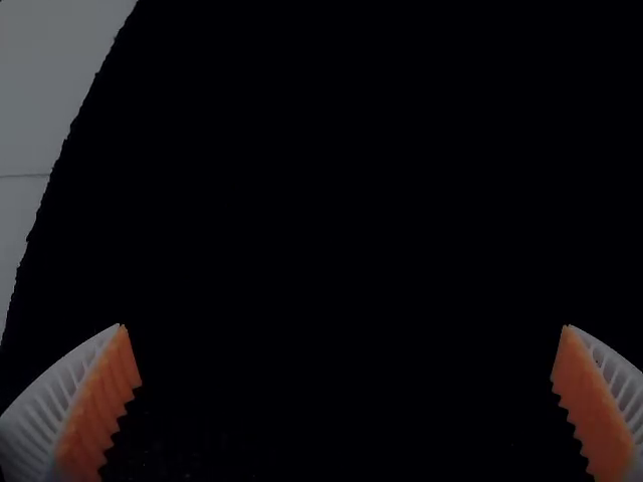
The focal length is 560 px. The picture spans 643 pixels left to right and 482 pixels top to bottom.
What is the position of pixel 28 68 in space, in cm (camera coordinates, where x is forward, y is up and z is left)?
(31.4, 13.3, 23.5)

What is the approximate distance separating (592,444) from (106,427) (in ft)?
0.35

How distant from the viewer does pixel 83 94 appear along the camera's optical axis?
0.30 metres

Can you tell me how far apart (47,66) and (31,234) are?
14.9 cm

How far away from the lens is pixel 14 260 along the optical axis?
24.5 centimetres

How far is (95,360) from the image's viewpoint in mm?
106

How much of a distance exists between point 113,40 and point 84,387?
0.30 meters

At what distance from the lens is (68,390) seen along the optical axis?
3.80 inches

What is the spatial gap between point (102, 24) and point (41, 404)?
0.34m

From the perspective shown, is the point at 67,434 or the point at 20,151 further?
the point at 20,151

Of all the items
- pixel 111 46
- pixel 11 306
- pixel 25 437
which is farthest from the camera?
pixel 111 46

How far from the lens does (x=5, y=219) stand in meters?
0.26

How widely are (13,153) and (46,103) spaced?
4.1 cm

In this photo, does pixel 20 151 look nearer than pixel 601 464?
No

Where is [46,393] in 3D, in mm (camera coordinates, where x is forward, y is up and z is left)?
(93, -29, 62)

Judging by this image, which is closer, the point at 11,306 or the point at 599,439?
the point at 599,439

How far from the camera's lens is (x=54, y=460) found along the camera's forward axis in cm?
8.2

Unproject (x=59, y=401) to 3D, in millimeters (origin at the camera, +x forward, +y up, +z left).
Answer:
(93, -30, 59)

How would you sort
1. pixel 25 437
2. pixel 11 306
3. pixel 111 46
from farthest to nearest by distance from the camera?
1. pixel 111 46
2. pixel 11 306
3. pixel 25 437

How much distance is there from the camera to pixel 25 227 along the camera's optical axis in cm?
25.4

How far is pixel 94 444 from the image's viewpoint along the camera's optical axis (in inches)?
3.88

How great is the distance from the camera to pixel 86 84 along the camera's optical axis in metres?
0.30

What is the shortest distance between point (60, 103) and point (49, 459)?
0.28m
